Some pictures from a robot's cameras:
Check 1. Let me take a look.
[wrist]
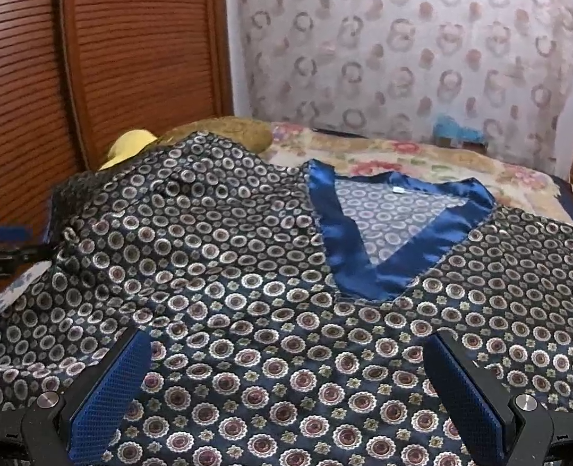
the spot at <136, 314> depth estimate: 0.8 feet
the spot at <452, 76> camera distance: 5.5 feet
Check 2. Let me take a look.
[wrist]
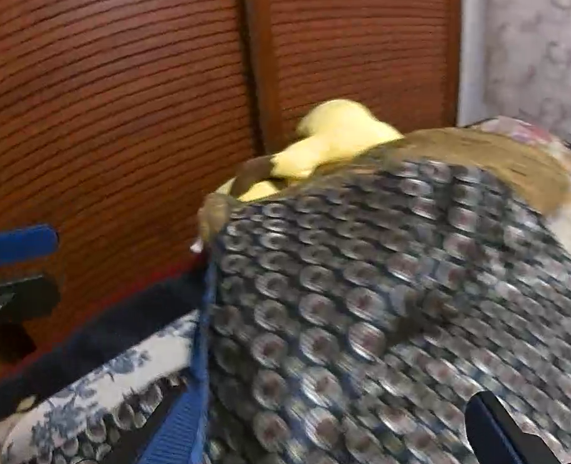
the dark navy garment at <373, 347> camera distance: 0.6 feet
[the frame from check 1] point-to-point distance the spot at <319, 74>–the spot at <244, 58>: 1.8 feet
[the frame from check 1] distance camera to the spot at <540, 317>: 0.6 feet
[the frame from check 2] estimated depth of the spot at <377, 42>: 2.9 feet
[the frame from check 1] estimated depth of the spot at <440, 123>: 6.0 feet
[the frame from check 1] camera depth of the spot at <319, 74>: 6.5 feet
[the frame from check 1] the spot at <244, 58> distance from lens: 6.9 feet
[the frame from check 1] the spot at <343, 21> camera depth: 5.7 feet
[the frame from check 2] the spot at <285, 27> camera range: 2.4 feet
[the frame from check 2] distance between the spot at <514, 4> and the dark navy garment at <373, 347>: 7.0 feet
